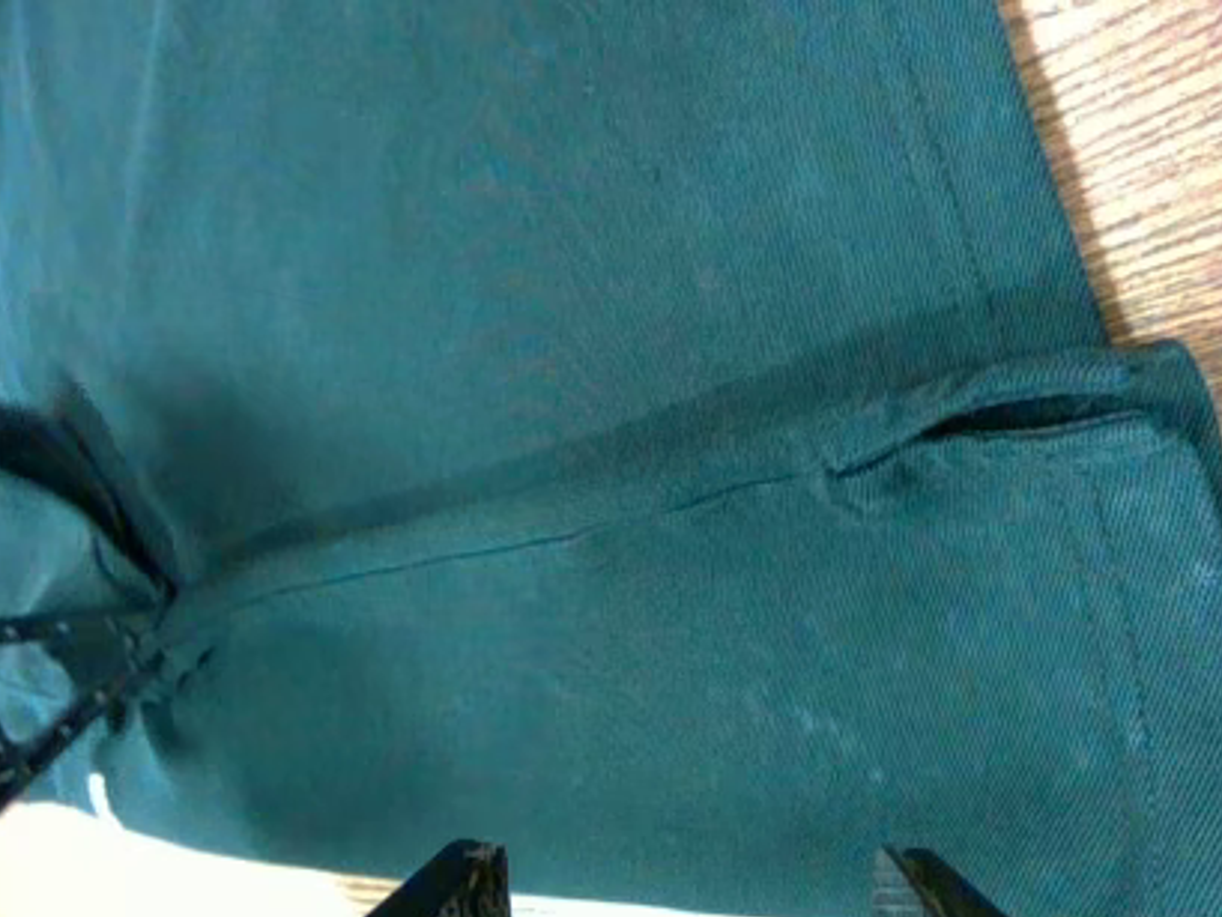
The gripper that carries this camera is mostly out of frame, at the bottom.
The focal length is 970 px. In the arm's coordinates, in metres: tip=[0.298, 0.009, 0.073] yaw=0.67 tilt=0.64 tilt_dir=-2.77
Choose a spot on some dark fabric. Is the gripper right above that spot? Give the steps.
Dark fabric: at (676, 518)
Where the gripper would land: (987, 643)
Offset right in the image ≈ -0.065 m
Offset up in the image ≈ 0.012 m
Image right, in the arm's axes = (cos(yaw), sin(yaw)) = (cos(0.67), sin(0.67)) = (0.784, 0.621)
Image up, in the arm's axes = (-sin(yaw), cos(yaw)) = (-0.621, 0.784)
Move = offset right · image right + offset up · image up = -0.065 · (0.784, 0.621) + 0.012 · (-0.621, 0.784) = (-0.058, -0.031) m
Goal = tip + move = (0.298, 0.009) + (-0.058, -0.031) = (0.240, -0.022) m
Distance to move = √((-0.058)² + (-0.031)²) = 0.066 m
Lined up (within 0.02 m)? 0.066 ≥ 0.02, so no
